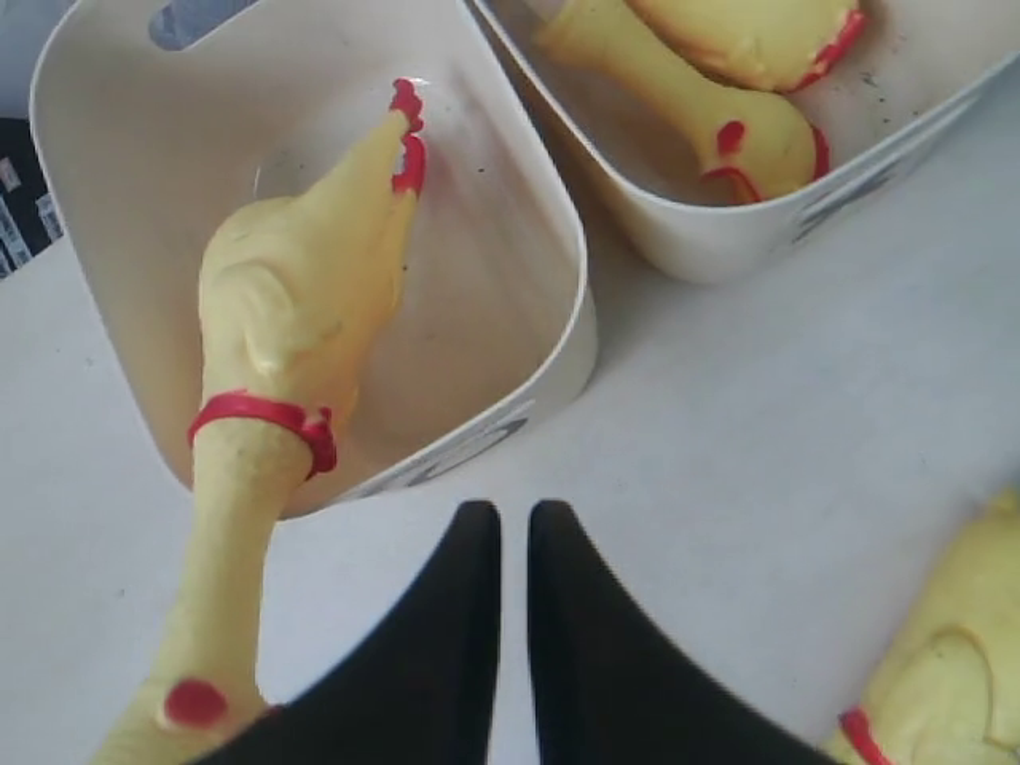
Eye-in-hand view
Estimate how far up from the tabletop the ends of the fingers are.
0.279 metres

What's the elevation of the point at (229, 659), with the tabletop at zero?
0.190 metres

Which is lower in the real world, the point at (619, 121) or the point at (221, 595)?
the point at (619, 121)

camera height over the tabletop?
0.400 metres

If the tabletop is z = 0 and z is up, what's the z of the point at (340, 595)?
0.000 metres

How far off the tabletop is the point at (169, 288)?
0.106 metres

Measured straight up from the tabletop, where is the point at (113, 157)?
0.117 metres

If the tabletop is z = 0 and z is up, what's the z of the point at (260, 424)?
0.163 metres

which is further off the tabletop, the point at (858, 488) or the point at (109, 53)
the point at (109, 53)

